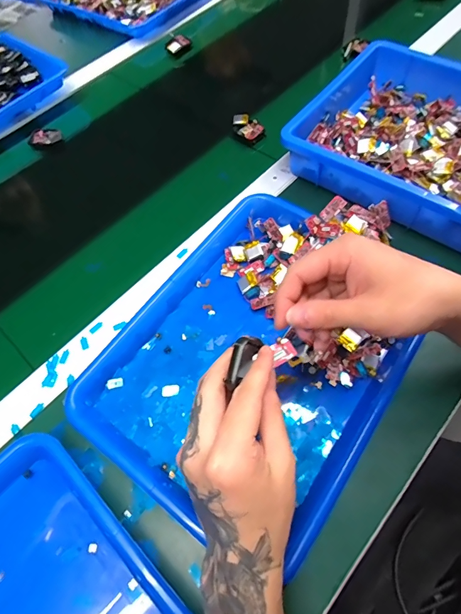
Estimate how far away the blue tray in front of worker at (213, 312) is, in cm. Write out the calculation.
Opposite edges: (309, 214), (96, 448)
True size ≈ 32.1 cm
Apparent size = √((309 − 96)² + (448 − 214)²) = 316 px
Focal length ≈ 370 px
Depth = focal length × true size / apparent size = 370 × 32.1 / 316 = 37.6 cm
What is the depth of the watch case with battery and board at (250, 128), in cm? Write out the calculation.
Opposite edges: (232, 129), (265, 129)
True size ≈ 4.9 cm
Apparent size = 265 − 232 = 33 px
Depth = focal length × true size / apparent size = 370 × 4.9 / 33 = 54.9 cm
